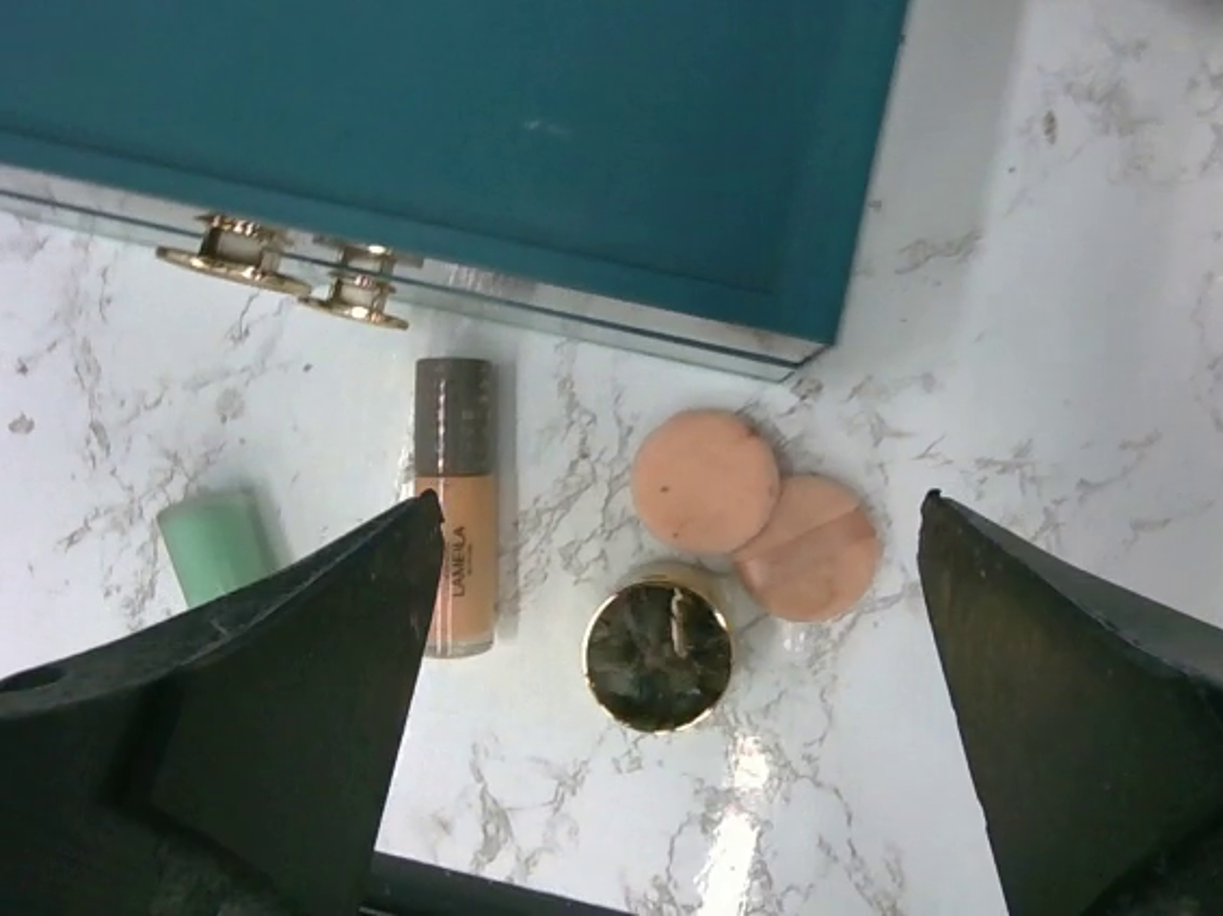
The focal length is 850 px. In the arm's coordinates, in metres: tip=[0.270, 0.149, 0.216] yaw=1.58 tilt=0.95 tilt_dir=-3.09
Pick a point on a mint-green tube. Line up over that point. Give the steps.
Mint-green tube: at (212, 532)
Where the gripper would land: (705, 489)
Offset right in the picture ≈ -0.195 m
Offset up in the picture ≈ -0.016 m
Picture right, in the arm's axes = (cos(yaw), sin(yaw)) = (cos(1.58), sin(1.58)) = (-0.009, 1.000)
Picture up, in the arm's axes = (-sin(yaw), cos(yaw)) = (-1.000, -0.009)
Move = offset right · picture right + offset up · picture up = -0.195 · (-0.009, 1.000) + (-0.016) · (-1.000, -0.009) = (0.018, -0.195) m
Target = tip + move = (0.270, 0.149) + (0.018, -0.195) = (0.288, -0.046) m
Length of the move = √(0.018² + (-0.195)²) = 0.196 m
Lined up to begin with (within 0.02 m)? 0.196 ≥ 0.02, so no
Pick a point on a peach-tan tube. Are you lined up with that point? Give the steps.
Peach-tan tube: at (454, 409)
Where the gripper would land: (705, 489)
Offset right in the picture ≈ -0.098 m
Offset up in the picture ≈ 0.032 m
Picture right, in the arm's axes = (cos(yaw), sin(yaw)) = (cos(1.58), sin(1.58)) = (-0.009, 1.000)
Picture up, in the arm's axes = (-sin(yaw), cos(yaw)) = (-1.000, -0.009)
Move = offset right · picture right + offset up · picture up = -0.098 · (-0.009, 1.000) + 0.032 · (-1.000, -0.009) = (-0.031, -0.098) m
Target = tip + move = (0.270, 0.149) + (-0.031, -0.098) = (0.239, 0.051) m
Length of the move = √((-0.031)² + (-0.098)²) = 0.103 m
Lined up (within 0.02 m)? 0.103 ≥ 0.02, so no
